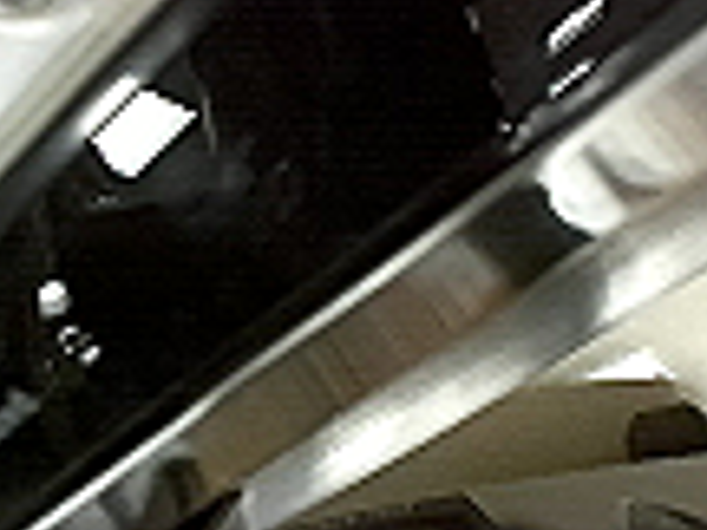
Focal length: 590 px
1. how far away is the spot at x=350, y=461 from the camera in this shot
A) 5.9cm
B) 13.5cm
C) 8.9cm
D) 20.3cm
D
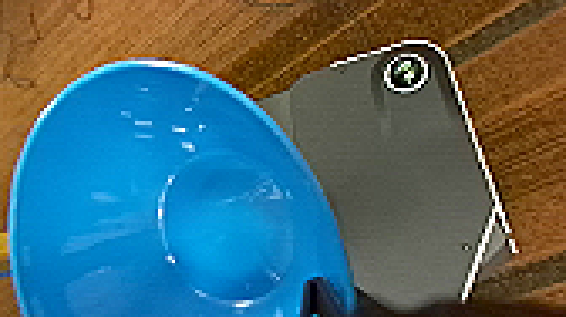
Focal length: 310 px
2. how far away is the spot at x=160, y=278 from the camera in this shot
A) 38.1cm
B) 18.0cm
B
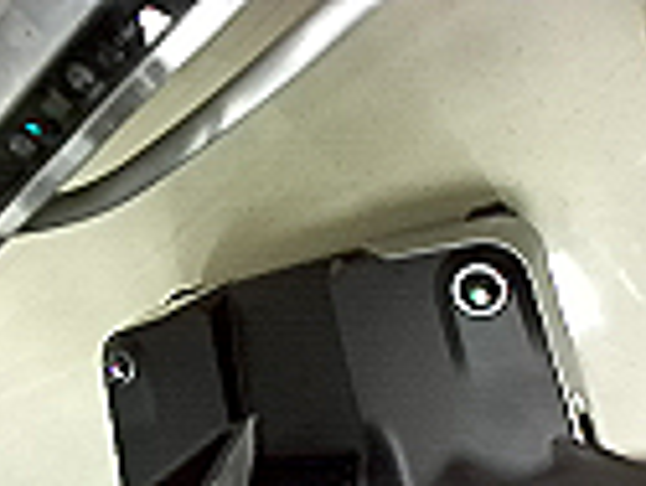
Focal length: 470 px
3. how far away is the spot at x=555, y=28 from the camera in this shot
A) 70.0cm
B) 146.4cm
A
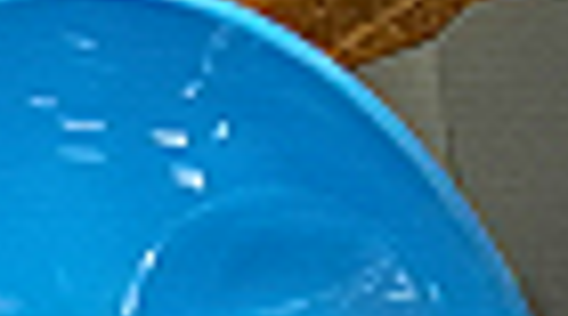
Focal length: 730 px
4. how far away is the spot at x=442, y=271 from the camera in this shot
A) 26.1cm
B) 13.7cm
B
